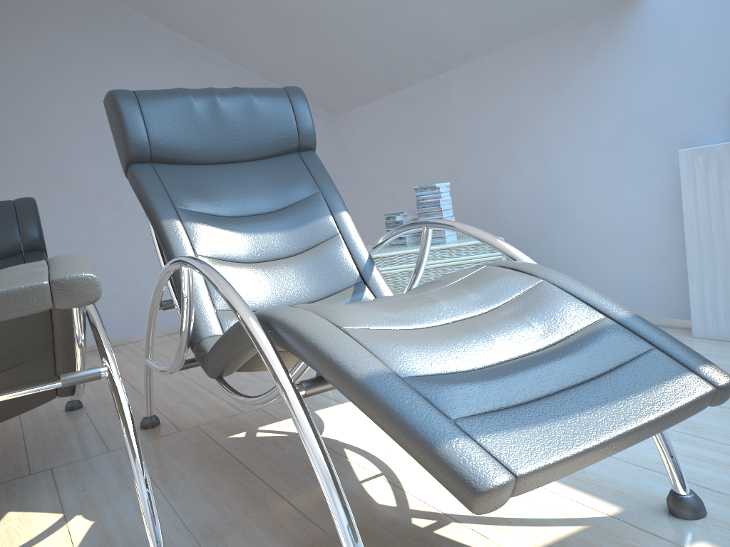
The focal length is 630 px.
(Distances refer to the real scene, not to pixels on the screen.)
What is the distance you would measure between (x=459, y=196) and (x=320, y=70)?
54.4 inches

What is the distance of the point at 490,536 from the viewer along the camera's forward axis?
1.36m

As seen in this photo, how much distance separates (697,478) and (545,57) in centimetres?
242

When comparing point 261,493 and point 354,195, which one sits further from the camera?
point 354,195

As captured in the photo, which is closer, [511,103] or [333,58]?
[511,103]

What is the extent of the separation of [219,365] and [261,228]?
67 centimetres

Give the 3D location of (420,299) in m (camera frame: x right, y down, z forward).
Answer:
(0.12, 0.06, 1.39)

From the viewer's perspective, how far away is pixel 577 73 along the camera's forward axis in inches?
124

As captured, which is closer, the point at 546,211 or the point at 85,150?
the point at 546,211

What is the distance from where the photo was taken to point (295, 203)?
228 cm

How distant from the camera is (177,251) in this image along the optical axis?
6.38 feet

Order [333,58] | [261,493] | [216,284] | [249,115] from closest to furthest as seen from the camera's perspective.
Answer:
[216,284], [261,493], [249,115], [333,58]

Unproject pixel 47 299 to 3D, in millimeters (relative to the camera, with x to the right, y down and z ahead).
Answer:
(-476, 39, 947)

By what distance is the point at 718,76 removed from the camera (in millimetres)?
2560

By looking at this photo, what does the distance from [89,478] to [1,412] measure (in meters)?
0.38

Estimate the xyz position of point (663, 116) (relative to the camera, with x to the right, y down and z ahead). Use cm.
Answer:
(132, -69, 279)

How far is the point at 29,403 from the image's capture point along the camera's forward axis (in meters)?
1.81

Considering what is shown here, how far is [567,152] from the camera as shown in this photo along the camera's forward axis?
327cm

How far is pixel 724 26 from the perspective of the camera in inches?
98.7

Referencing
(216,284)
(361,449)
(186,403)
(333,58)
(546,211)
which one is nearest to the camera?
(216,284)

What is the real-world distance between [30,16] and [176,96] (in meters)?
2.59

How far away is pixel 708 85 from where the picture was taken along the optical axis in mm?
2599

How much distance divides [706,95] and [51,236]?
385 centimetres
